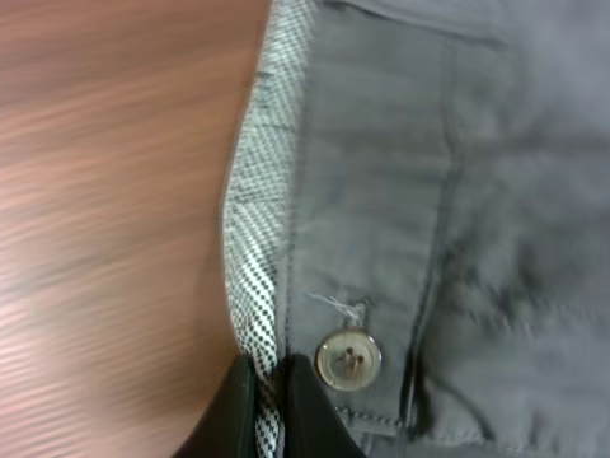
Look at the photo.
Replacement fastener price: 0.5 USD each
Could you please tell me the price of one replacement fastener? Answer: 0.5 USD
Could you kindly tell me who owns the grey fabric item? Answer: I'm sorry, but I can't tell who owns it from the photo.
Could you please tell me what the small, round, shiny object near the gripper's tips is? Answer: It is a button on the grey fabric.
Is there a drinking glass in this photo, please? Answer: No, there isn't.
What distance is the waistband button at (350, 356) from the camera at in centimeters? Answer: 11.2 cm.
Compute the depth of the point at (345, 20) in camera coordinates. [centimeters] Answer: 12.1 cm.
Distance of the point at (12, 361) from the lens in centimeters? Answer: 9.3 cm.
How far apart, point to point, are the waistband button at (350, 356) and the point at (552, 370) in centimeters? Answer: 6.7 cm.
